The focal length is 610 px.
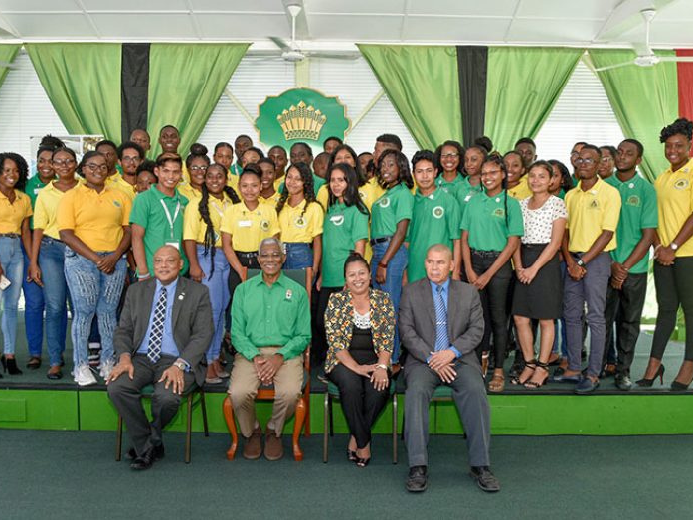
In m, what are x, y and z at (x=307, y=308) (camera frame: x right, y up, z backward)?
(-0.22, -0.28, -3.46)

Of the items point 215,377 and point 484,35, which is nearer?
point 215,377

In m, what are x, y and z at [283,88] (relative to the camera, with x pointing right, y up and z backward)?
(-0.68, 1.85, -6.64)

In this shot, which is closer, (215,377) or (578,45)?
(215,377)

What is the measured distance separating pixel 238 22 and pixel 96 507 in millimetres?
4846

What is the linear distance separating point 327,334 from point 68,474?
1.47 metres

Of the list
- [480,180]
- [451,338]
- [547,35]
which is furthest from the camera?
[547,35]

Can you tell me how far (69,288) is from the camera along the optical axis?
3727mm

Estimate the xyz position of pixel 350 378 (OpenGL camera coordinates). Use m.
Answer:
(0.02, -0.62, -3.20)

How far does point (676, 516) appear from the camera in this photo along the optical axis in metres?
2.68

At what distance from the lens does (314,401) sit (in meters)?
3.65

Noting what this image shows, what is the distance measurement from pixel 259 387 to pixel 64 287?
5.23 ft

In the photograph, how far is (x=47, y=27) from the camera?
6245 mm

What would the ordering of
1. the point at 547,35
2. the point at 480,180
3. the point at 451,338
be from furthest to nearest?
the point at 547,35, the point at 480,180, the point at 451,338

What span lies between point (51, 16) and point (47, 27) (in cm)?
23

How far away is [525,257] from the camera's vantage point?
3660 millimetres

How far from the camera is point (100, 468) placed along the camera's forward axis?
3.13 meters

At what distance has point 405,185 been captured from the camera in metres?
3.84

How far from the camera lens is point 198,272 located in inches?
148

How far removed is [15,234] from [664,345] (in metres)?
4.18

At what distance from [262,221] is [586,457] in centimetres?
228

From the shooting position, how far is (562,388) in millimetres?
3680

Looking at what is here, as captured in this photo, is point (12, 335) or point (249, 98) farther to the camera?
point (249, 98)
